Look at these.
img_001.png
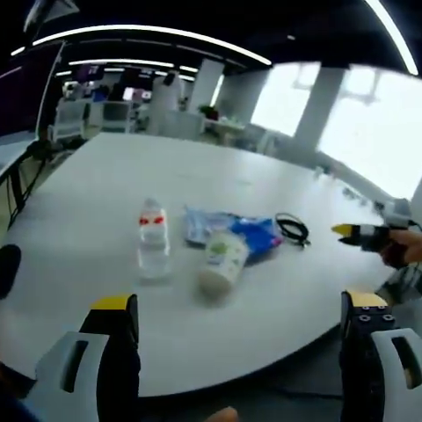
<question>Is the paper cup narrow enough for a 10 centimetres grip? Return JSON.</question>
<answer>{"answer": true}</answer>
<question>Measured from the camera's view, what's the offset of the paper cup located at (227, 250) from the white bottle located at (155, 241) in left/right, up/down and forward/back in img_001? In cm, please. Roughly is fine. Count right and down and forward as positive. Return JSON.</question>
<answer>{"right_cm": 11, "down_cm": 1, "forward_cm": 1}</answer>
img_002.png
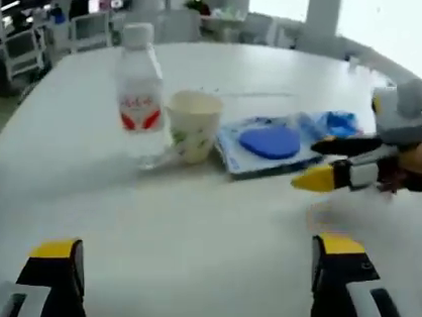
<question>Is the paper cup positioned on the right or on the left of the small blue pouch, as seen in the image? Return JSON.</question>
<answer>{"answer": "left"}</answer>
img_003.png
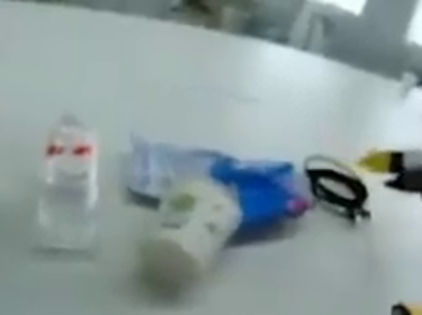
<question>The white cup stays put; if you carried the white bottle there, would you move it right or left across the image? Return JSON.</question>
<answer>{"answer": "right"}</answer>
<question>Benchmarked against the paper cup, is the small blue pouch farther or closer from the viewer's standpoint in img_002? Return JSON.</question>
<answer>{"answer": "farther"}</answer>
